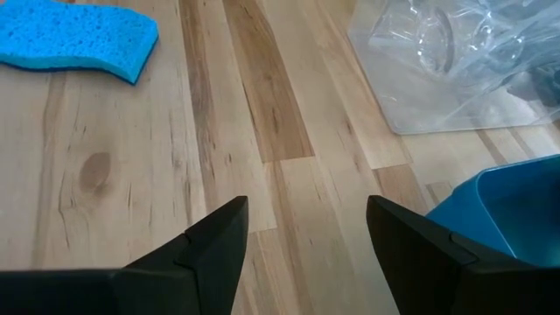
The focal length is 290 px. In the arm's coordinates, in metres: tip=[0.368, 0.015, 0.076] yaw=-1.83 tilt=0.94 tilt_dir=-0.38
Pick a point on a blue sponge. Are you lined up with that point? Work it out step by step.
Blue sponge: pixel (59, 35)
Going straight down, the gripper lands at: (280, 258)
Error right in the image ≈ -0.172 m
Error up in the image ≈ 0.146 m
Image right, in the arm's axes = (cos(yaw), sin(yaw)) = (cos(-1.83), sin(-1.83)) = (-0.256, -0.967)
Image up, in the arm's axes = (-sin(yaw), cos(yaw)) = (0.967, -0.256)
Move = error right × image right + error up × image up = -0.172 × (-0.256, -0.967) + 0.146 × (0.967, -0.256) = (0.185, 0.129) m
Target = tip + move = (0.368, 0.015) + (0.185, 0.129) = (0.553, 0.144) m
Distance to move = √(0.185² + 0.129²) = 0.226 m
Lined up (within 0.02 m)? 0.226 ≥ 0.02, so no
